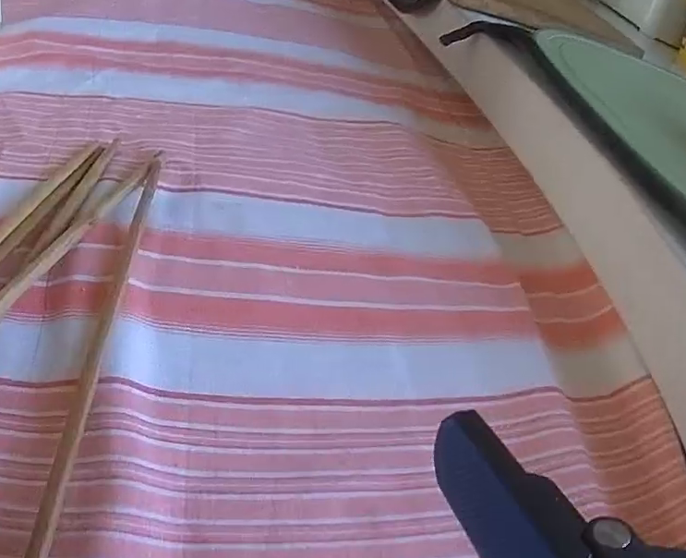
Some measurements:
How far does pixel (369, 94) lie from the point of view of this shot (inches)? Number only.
14.6
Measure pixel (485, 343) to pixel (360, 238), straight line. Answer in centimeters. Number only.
7.4
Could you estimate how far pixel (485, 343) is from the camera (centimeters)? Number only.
23.7
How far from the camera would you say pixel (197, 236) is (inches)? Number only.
9.1
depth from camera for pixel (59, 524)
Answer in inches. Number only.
5.3
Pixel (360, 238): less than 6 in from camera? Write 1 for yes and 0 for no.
0
